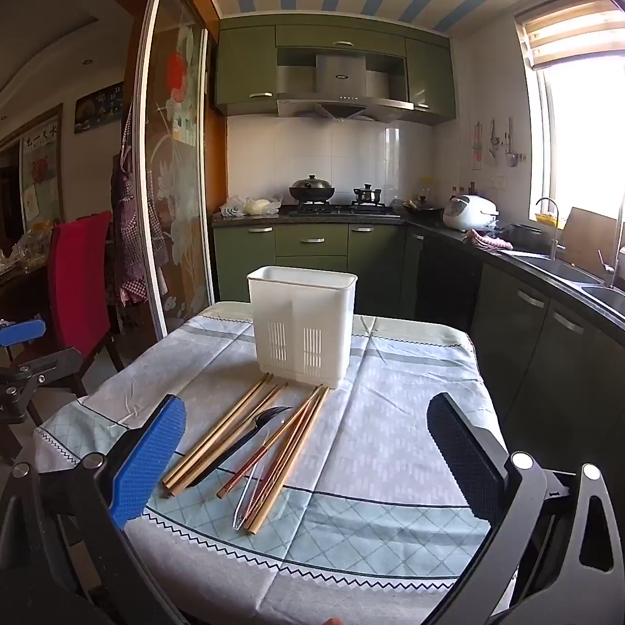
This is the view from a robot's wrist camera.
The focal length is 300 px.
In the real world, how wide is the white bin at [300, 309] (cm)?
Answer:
13.9
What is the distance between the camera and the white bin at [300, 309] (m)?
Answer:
0.381
